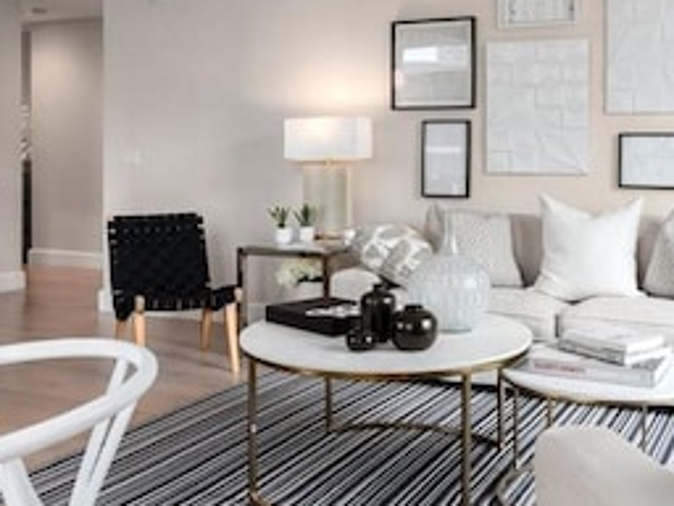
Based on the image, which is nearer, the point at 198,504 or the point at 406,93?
the point at 198,504

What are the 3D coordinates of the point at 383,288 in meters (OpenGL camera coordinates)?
(0.16, -0.11, -2.79)

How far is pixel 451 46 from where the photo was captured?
4638mm

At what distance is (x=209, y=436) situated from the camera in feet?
11.4

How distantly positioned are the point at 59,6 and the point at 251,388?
5.66m

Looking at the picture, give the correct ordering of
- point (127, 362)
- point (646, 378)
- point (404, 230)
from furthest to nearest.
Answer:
1. point (404, 230)
2. point (646, 378)
3. point (127, 362)

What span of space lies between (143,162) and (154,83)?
0.56 meters

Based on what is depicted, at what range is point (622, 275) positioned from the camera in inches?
153

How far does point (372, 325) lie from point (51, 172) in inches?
259

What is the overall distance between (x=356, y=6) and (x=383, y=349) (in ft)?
9.49

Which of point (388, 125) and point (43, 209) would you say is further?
point (43, 209)

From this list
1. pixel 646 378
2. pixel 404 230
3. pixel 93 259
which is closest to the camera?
pixel 646 378

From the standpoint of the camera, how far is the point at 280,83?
530cm

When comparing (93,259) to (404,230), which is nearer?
(404,230)

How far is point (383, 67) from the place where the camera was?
4895mm

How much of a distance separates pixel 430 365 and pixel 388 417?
49.5 inches

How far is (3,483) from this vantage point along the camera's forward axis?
1.21 metres

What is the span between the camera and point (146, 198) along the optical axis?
5964mm

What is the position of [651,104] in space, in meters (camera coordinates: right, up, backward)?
(1.65, 0.78, -4.12)

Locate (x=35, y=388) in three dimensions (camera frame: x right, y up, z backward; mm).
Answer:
(-1401, -613, -4125)

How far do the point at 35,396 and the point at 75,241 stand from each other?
4.67 meters

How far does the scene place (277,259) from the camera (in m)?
5.40

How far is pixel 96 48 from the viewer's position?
814 centimetres
